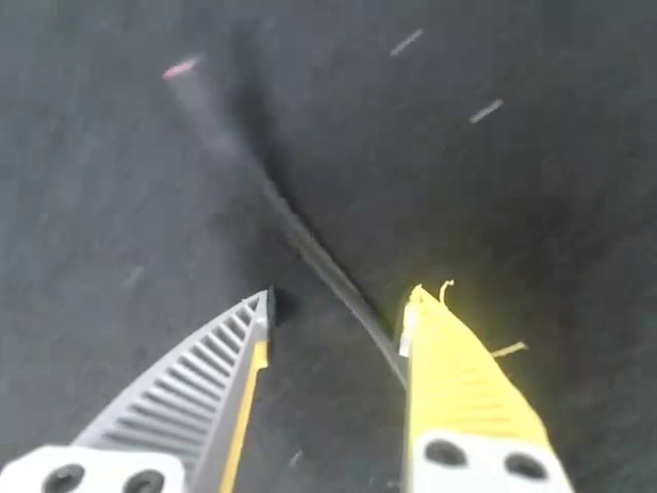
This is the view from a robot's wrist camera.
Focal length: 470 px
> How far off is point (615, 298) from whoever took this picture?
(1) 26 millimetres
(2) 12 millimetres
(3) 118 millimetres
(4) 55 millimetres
3
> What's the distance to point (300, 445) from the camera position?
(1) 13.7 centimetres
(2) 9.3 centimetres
1
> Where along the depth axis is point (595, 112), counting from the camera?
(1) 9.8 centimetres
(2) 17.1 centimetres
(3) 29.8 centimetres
1
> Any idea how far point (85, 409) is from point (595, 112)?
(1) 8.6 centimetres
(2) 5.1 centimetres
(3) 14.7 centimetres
3
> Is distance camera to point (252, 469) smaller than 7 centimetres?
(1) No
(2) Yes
1
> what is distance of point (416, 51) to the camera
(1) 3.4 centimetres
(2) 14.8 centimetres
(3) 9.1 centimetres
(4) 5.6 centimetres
3
